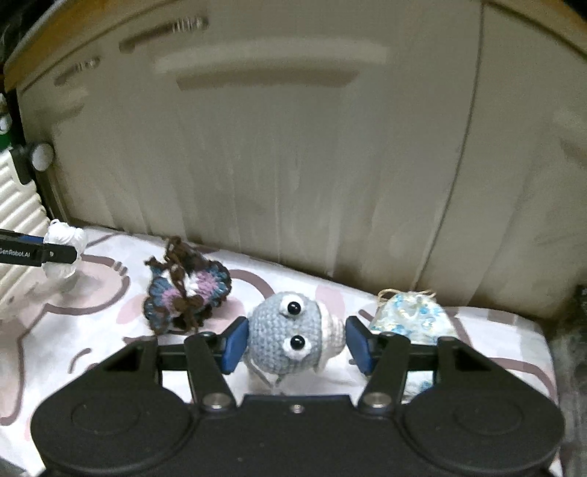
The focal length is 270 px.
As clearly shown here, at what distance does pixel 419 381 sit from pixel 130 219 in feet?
1.294

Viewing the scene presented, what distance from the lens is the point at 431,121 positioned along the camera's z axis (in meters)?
0.168

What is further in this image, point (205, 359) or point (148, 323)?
point (148, 323)

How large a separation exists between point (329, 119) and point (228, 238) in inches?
6.76

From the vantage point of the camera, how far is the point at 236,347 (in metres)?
0.112

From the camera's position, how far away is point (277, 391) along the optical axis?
0.185 meters

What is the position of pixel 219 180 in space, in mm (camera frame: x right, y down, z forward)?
(-79, -73, 256)

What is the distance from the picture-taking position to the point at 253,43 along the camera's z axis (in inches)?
6.46

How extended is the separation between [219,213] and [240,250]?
49 millimetres

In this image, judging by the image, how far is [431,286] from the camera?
0.850ft

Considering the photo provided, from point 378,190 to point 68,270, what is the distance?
1.020 feet

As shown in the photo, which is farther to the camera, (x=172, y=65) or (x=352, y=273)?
(x=352, y=273)

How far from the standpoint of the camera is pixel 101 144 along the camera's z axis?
0.875 feet

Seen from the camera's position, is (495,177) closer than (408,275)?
Yes

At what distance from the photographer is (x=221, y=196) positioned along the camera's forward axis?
269mm

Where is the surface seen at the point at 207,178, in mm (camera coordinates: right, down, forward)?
(-93, -77, 259)

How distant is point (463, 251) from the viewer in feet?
0.733

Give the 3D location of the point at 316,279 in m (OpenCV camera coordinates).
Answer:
(0.017, 0.025, 0.278)

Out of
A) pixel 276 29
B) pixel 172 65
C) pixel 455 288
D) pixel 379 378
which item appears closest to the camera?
pixel 379 378

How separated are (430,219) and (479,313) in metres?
0.123

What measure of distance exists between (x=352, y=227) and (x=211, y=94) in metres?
0.177

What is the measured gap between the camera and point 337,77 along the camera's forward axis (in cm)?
16.9

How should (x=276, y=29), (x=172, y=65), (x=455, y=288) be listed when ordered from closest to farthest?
(x=276, y=29) < (x=172, y=65) < (x=455, y=288)
